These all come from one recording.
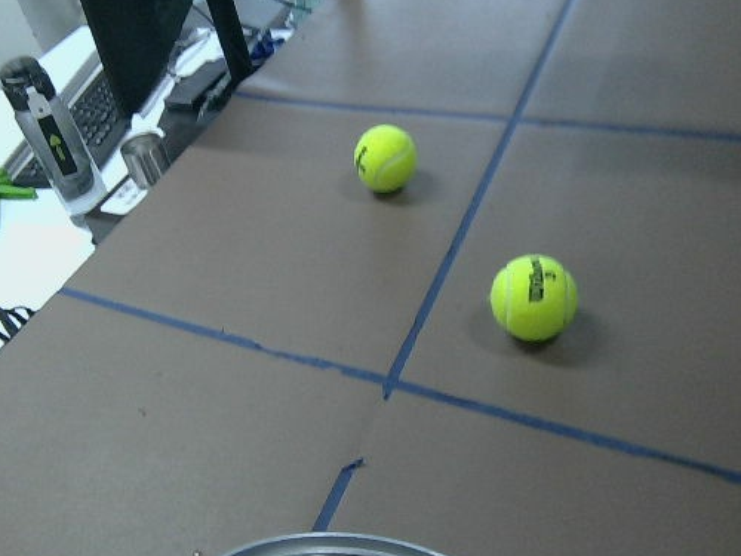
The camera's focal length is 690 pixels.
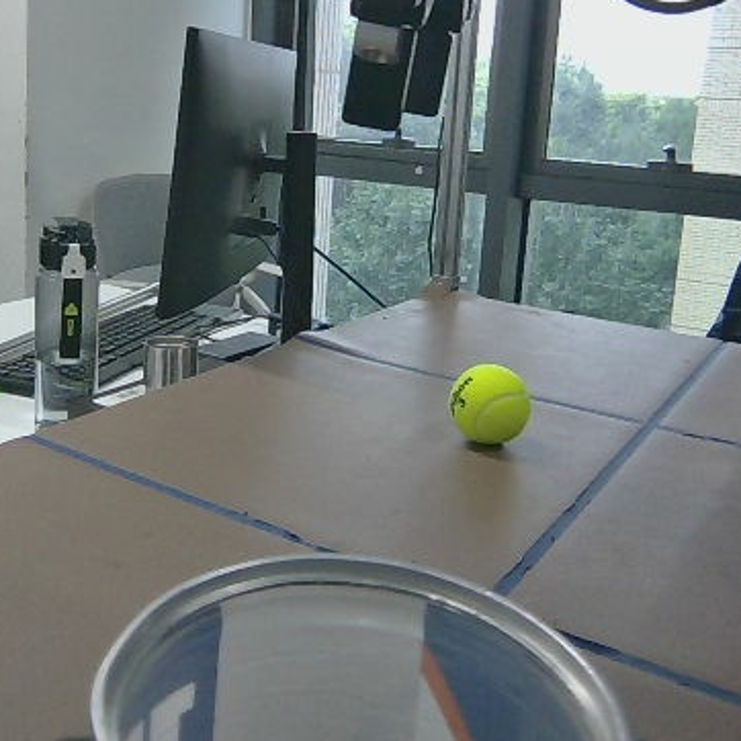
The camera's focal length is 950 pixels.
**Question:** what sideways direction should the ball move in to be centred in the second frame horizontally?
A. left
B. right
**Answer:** A. left

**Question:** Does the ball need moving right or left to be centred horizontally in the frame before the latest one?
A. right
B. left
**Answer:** B. left

